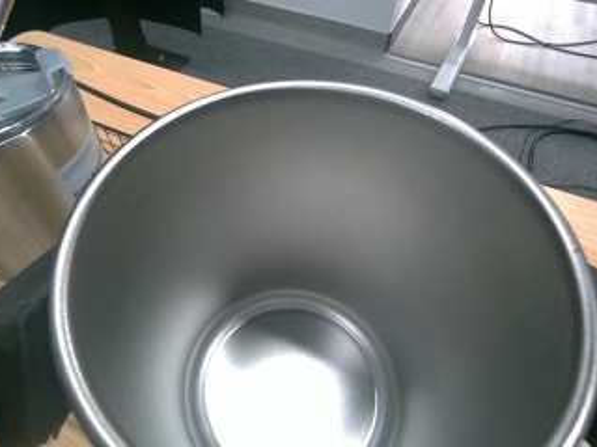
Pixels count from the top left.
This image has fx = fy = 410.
From the camera, how far is the point at (517, 36) in centimeters?
Answer: 185.1 centimetres.
Give the range difference of the point at (208, 401) relative to the point at (508, 418). Measure in centimeters.
Answer: 2.6 centimetres.
how much farther is the point at (234, 28) compared to the point at (461, 295)
Measure in centimeters.
Answer: 173.0 centimetres.
